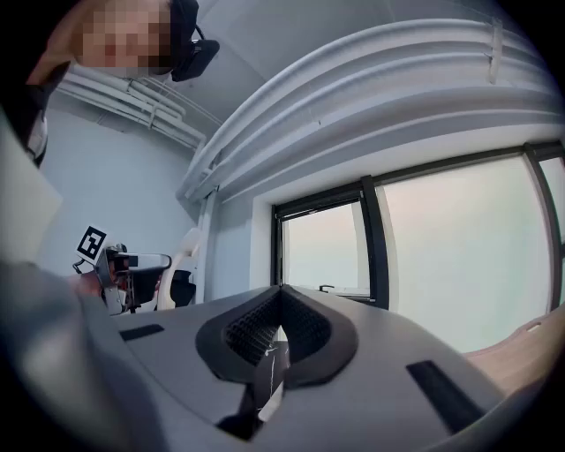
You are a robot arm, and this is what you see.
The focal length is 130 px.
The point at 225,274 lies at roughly 129.6 centimeters from the camera.
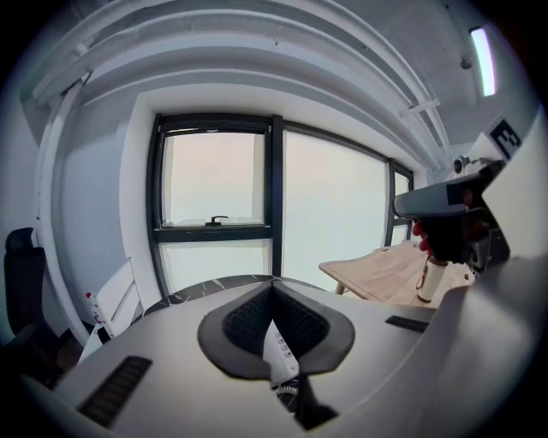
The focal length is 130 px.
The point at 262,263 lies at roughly 104.3 centimeters from the camera.
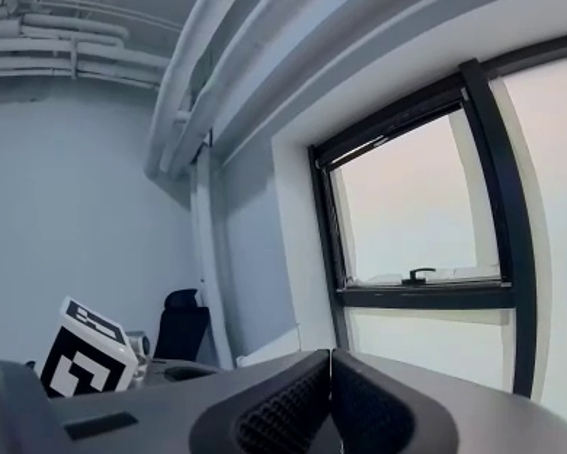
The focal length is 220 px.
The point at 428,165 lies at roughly 82.2 centimeters from the camera.
